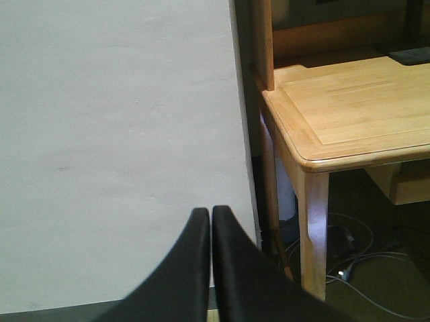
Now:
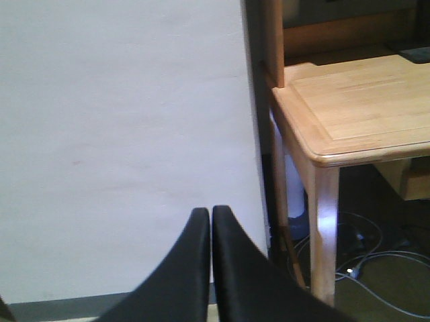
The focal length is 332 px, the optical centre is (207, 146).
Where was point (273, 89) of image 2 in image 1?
[263, 92]
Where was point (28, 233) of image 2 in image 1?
[13, 240]
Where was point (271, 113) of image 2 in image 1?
[261, 115]
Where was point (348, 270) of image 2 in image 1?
[339, 272]
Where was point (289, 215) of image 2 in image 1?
[280, 218]
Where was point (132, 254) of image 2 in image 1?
[121, 260]
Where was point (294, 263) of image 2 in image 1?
[285, 267]
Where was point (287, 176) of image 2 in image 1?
[278, 179]
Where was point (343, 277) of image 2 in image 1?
[334, 279]
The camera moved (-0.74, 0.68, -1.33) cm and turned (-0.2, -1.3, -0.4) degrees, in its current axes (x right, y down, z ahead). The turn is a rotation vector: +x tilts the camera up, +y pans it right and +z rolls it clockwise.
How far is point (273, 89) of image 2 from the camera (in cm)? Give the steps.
Same point in image 1: (263, 92)
Lens distortion: small
With the camera's turn undone = (263, 92) rotated by (0.2, 1.3, 0.4) degrees = (271, 91)
Parallax in x = 271 - 273 = -2 px, too small to triangulate
Estimated depth: about 76.9 cm
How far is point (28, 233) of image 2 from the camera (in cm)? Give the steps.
Same point in image 1: (13, 240)
Lens distortion: small
With the camera's turn undone = (13, 240) rotated by (0.2, 1.3, 0.4) degrees = (23, 236)
Parallax in x = 23 - 28 = -5 px, too small to triangulate
Estimated depth: about 93.0 cm
